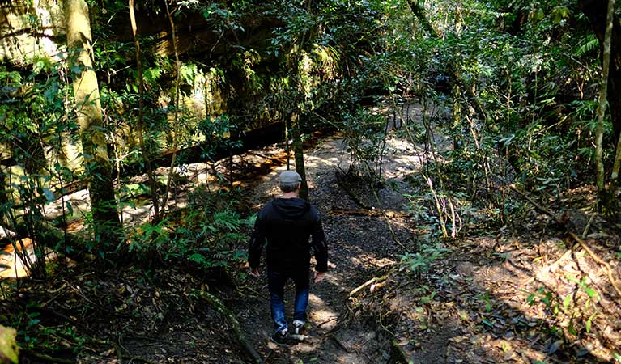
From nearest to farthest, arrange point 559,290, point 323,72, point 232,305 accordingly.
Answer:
point 559,290
point 232,305
point 323,72

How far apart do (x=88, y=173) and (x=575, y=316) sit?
527 centimetres

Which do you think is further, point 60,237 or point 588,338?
point 60,237

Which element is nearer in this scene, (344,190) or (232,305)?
(232,305)

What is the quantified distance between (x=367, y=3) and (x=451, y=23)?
151 inches

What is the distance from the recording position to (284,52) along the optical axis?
10.5m

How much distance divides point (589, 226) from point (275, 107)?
669cm

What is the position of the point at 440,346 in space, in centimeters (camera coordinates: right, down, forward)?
(129, 164, 389)

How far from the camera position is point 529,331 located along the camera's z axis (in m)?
3.71

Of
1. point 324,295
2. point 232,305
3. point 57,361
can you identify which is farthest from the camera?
point 324,295

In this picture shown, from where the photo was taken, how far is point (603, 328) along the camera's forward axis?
3.44 metres

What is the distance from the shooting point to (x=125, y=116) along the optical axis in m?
8.55

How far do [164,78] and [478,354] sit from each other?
389 inches

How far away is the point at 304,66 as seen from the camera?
12891 mm

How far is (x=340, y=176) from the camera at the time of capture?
11398mm

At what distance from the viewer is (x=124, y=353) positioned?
11.4 ft

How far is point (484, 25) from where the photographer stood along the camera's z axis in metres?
7.82

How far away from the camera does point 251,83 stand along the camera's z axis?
12.3 meters

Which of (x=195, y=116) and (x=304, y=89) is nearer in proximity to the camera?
(x=304, y=89)

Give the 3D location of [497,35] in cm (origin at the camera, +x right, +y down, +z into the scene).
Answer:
(326, -255, 682)

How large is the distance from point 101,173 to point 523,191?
5.79 meters

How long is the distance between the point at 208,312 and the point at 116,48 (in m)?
6.74

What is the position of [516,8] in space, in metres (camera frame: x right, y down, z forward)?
(3.35, -2.83, 6.38)
